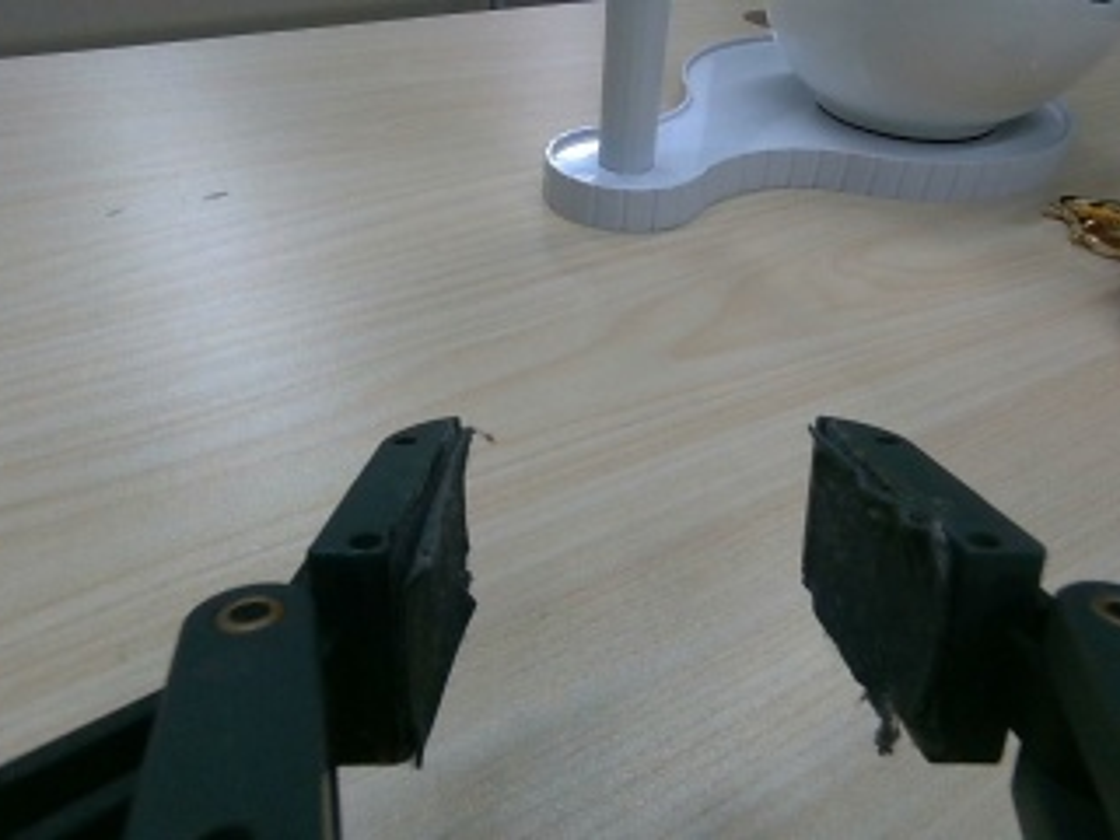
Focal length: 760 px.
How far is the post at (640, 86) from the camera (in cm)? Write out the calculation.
Real size ≈ 1.8 cm
Endpoints: (605, 84), (661, 88)
Size in the image = √((661 - 605)² + (88 - 84)²) = 56 px
Depth = focal length × real size / size in the image = 760 × 1.8 / 56 = 24.4 cm
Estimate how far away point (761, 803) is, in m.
0.118
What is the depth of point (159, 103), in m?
0.331
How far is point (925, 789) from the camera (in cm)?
12.1
